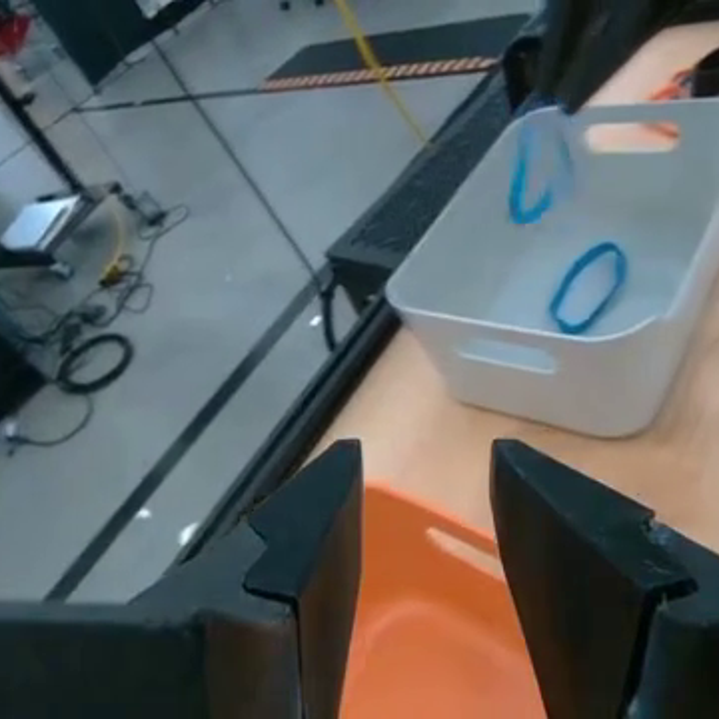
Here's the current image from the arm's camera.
You point straight at the orange basket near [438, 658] after moving 1.9 cm to the right and 16.2 cm down.
The fingertips would draw level with the orange basket after a forward move of 12.6 cm.
